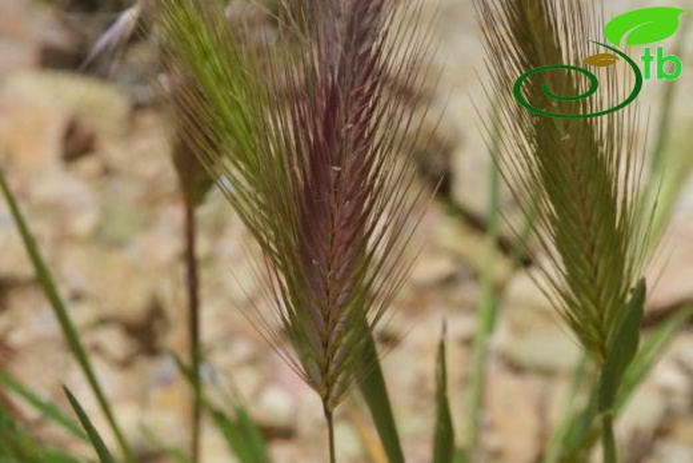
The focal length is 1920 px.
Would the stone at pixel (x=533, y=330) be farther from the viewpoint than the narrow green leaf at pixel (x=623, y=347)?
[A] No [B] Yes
[B] Yes
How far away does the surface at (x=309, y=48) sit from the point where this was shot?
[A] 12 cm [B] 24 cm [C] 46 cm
[B] 24 cm
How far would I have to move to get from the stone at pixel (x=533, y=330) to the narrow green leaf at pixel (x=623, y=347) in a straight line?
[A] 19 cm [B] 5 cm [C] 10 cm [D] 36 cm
[A] 19 cm
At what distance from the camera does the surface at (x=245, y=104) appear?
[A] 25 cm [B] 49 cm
[A] 25 cm
